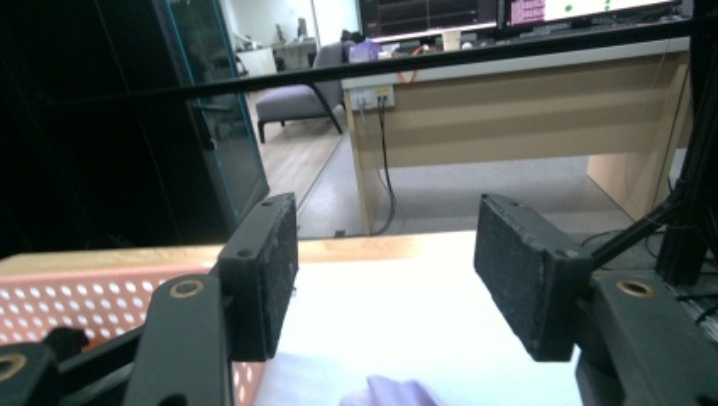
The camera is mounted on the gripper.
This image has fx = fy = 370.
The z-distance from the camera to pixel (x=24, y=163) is 119 cm.
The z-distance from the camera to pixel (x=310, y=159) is 275 cm.
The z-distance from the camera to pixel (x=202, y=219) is 150 cm.
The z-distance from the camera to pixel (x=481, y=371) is 26 cm.
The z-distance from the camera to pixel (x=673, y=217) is 107 cm.
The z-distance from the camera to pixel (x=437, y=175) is 220 cm.
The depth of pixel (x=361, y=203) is 162 cm.
